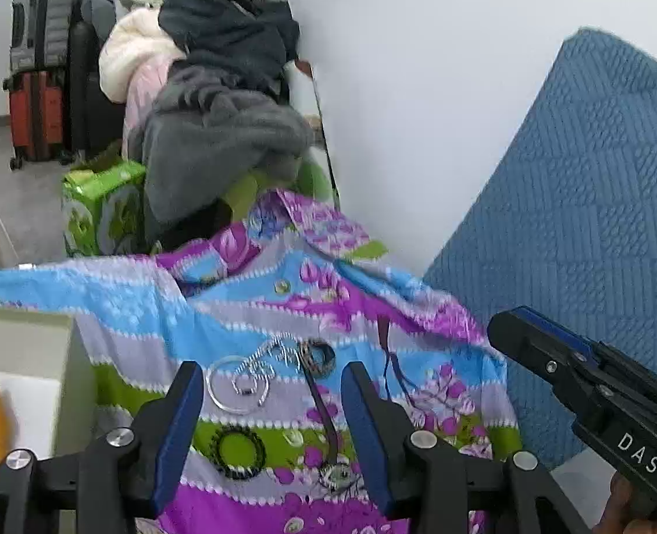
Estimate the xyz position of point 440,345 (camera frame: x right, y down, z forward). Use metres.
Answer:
(0.158, 0.107, 0.471)

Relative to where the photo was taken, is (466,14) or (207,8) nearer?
(466,14)

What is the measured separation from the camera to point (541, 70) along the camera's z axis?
387 millimetres

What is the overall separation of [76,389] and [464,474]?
24.6 centimetres

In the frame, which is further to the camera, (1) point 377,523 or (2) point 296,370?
(2) point 296,370

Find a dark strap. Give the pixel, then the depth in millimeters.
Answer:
(318, 401), 353 millimeters

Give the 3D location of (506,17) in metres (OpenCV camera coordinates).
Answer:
(0.299, -0.385, 0.407)

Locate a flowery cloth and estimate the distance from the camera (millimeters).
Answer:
(252, 529), 229 millimeters

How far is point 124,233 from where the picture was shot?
2.393 feet

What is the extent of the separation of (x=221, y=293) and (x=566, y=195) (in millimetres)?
524

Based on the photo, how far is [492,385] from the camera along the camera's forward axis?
40.5 cm

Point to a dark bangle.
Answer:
(316,354)

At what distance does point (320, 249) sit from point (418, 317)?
0.672 feet

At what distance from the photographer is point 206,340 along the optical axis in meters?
0.35

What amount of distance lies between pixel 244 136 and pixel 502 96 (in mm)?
428

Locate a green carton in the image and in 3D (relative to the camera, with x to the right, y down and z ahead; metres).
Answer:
(100,209), at (-0.453, -0.121, 0.608)

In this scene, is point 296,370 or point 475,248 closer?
point 296,370

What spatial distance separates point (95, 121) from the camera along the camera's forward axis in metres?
1.07

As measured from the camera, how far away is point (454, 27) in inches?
19.66

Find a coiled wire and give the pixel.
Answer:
(238, 390)

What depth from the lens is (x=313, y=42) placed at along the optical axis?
88.7 cm

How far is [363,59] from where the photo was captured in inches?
28.36

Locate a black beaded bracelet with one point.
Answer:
[239,450]
